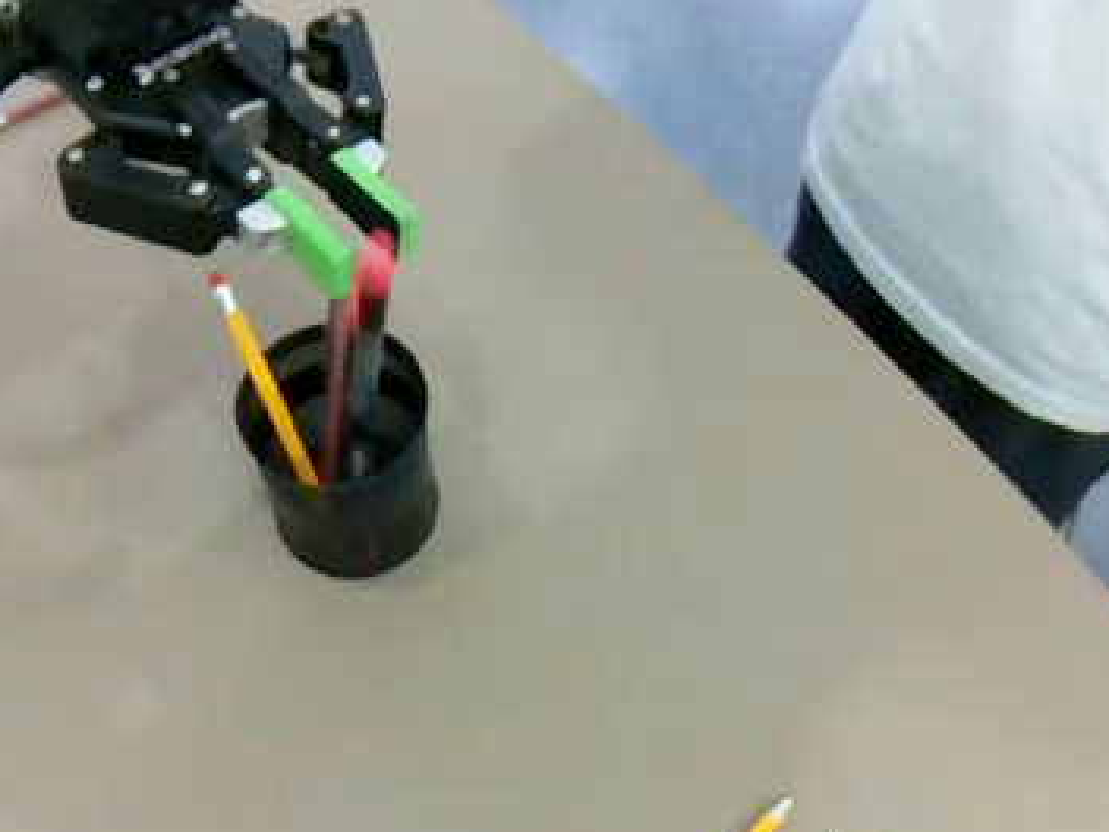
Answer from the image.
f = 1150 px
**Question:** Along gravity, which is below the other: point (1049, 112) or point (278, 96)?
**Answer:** Point (1049, 112)

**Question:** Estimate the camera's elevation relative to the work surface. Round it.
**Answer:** 51 centimetres

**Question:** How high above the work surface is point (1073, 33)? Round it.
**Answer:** 15 centimetres

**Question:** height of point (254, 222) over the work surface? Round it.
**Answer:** 23 centimetres

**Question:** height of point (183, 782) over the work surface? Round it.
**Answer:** 0 centimetres

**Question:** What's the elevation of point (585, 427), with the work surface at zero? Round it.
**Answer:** 0 centimetres

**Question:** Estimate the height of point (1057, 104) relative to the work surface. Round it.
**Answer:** 10 centimetres

